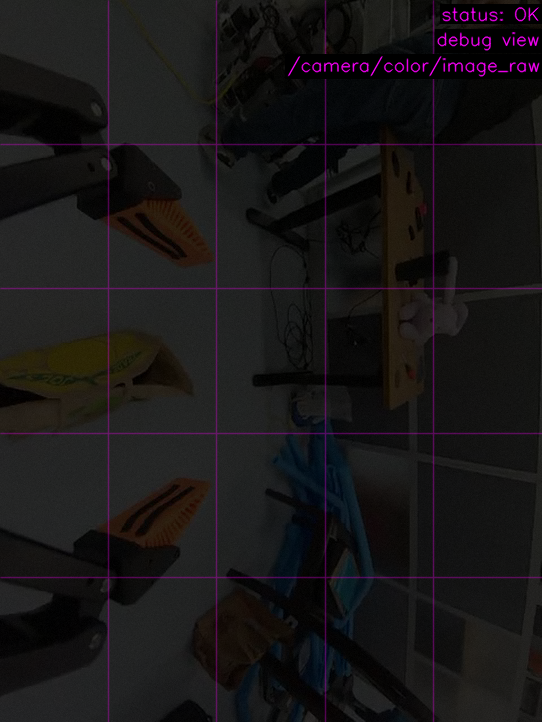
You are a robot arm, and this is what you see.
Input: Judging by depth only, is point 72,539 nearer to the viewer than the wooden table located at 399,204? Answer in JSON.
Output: {"result": true}
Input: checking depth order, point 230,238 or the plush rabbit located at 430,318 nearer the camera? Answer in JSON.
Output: {"result": "plush rabbit located at 430,318"}
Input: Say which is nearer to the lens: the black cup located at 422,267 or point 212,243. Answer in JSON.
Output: {"result": "black cup located at 422,267"}
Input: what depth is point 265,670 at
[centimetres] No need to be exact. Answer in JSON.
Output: {"result_cm": 135}
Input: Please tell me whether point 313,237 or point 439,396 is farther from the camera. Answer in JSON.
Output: {"result": "point 313,237"}
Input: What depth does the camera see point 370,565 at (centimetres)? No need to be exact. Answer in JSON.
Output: {"result_cm": 157}
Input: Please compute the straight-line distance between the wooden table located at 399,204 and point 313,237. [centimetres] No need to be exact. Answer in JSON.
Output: {"result_cm": 86}
